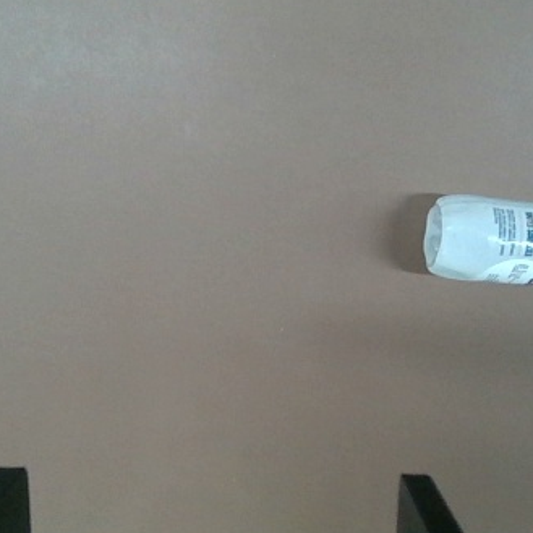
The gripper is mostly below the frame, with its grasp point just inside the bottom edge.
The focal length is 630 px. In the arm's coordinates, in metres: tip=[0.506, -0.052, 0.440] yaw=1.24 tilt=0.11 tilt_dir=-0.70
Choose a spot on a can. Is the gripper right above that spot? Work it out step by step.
Can: at (481, 240)
Going straight down, the gripper lands at: (262, 250)
Offset right in the image ≈ 0.185 m
Offset up in the image ≈ 0.018 m
Image right, in the arm's axes = (cos(yaw), sin(yaw)) = (cos(1.24), sin(1.24)) = (0.325, 0.946)
Image up, in the arm's axes = (-sin(yaw), cos(yaw)) = (-0.946, 0.325)
Move = offset right · image right + offset up · image up = 0.185 · (0.325, 0.946) + 0.018 · (-0.946, 0.325) = (0.043, 0.181) m
Target = tip + move = (0.506, -0.052) + (0.043, 0.181) = (0.549, 0.129) m
Length of the move = √(0.043² + 0.181²) = 0.186 m
Lined up (within 0.02 m)? 0.186 ≥ 0.02, so no
